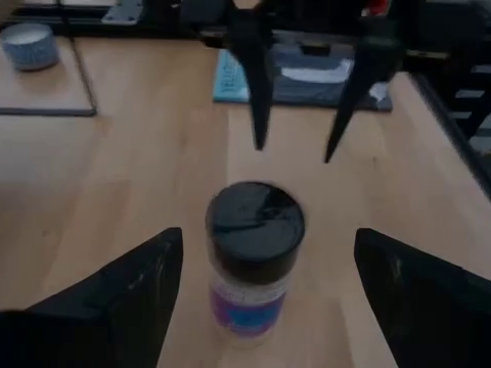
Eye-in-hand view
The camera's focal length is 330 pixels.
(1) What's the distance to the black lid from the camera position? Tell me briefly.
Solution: The depth is 14.6 cm.
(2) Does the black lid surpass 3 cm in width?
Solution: yes
